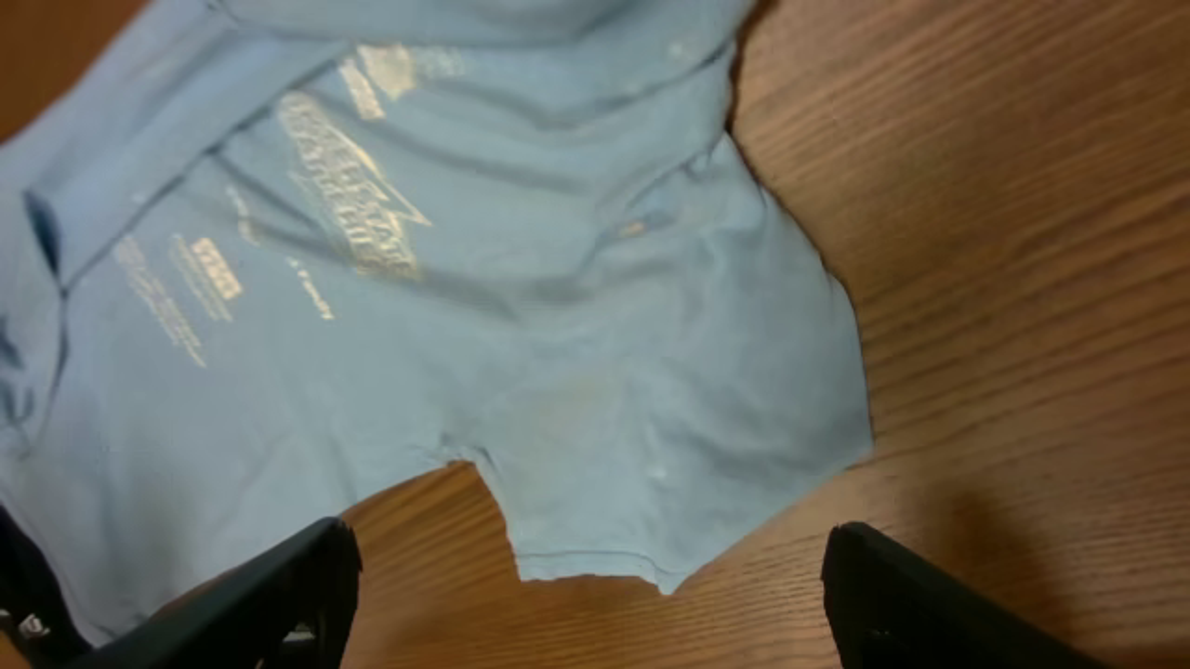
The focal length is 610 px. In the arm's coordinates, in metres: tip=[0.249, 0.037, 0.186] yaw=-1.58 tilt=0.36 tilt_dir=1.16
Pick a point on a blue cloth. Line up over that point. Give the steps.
Blue cloth: pixel (402, 248)
Going straight down, the gripper lands at: (733, 296)
Gap right in the image ~ -0.175 m
Gap up in the image ~ 0.011 m
Image right, in the arm's axes = (cos(yaw), sin(yaw)) = (cos(-1.58), sin(-1.58)) = (-0.009, -1.000)
Image up, in the arm's axes = (-sin(yaw), cos(yaw)) = (1.000, -0.009)
Move = gap right * image right + gap up * image up = -0.175 * (-0.009, -1.000) + 0.011 * (1.000, -0.009) = (0.013, 0.175) m
Target = tip + move = (0.249, 0.037) + (0.013, 0.175) = (0.262, 0.212) m
Distance to move = sqrt(0.013**2 + 0.175**2) = 0.175 m
Lined up to begin with (within 0.02 m)? 0.175 >= 0.02, so no
